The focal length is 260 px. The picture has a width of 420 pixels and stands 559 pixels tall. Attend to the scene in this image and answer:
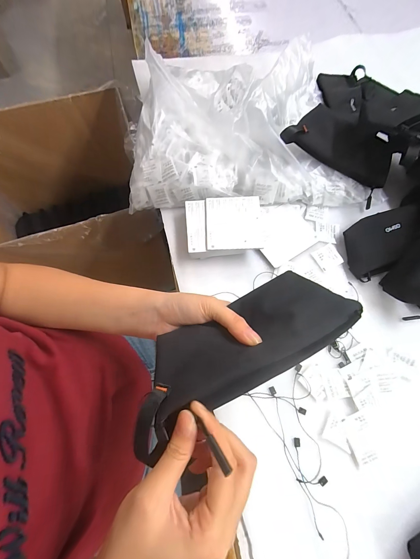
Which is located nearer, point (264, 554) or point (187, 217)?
point (264, 554)

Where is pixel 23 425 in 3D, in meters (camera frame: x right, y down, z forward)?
(-0.150, 0.118, 0.206)

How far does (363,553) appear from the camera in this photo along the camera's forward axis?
298mm

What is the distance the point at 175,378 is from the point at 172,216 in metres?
0.33

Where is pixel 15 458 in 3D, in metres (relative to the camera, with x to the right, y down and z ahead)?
(-0.143, 0.133, 0.189)

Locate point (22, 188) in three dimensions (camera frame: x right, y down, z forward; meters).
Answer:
(-0.771, -0.375, 1.056)

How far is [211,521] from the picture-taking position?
0.504 ft

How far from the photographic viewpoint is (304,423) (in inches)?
13.48

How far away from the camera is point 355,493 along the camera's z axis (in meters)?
0.32

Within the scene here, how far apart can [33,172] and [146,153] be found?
83.7 centimetres

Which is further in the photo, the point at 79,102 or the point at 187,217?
the point at 79,102

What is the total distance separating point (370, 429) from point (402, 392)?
0.241 ft

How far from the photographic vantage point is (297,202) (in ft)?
1.52

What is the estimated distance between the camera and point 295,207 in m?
0.47

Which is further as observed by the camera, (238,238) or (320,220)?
(320,220)

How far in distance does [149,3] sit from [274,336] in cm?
100.3

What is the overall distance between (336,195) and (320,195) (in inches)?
1.18

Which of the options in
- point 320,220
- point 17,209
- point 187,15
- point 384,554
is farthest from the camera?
point 17,209

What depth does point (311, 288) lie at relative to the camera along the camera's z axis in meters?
0.25

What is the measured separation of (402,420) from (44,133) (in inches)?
48.88

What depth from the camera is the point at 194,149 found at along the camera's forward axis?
435 millimetres

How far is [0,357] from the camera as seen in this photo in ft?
0.66

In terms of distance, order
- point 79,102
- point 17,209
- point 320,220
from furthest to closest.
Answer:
point 17,209 → point 79,102 → point 320,220
